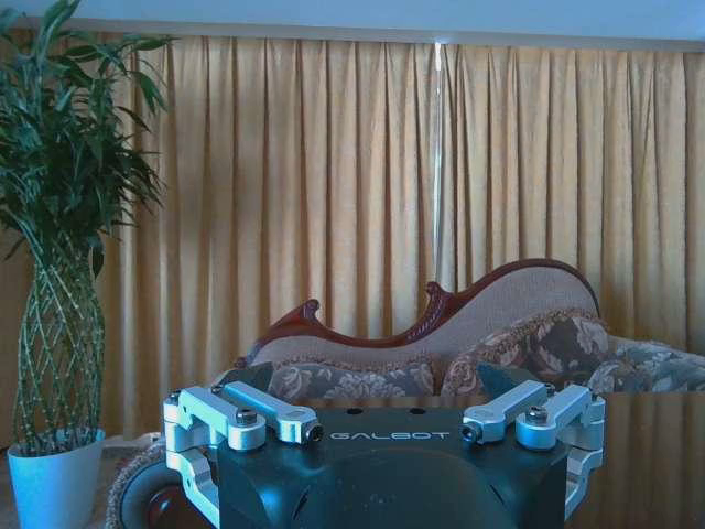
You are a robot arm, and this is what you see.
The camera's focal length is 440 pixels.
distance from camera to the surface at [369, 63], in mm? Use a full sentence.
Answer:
In this image, the depth of the surface at [369, 63] is roughly 2521 millimeters.
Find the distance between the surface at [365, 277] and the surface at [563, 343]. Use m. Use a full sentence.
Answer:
The segment joining the surface at [365, 277] and the surface at [563, 343] has a length of 1.134 meters.
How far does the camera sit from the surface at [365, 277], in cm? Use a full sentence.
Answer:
The camera sees the surface at [365, 277] at a depth of 252.9 centimeters.
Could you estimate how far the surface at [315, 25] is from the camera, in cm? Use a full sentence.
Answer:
In camera coordinates, the surface at [315, 25] has a depth of 220.3 centimeters.
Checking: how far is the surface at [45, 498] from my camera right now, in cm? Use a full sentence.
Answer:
Looking through the camera, the surface at [45, 498] is about 165.2 centimeters away.
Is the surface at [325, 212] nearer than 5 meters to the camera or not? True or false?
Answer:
True.
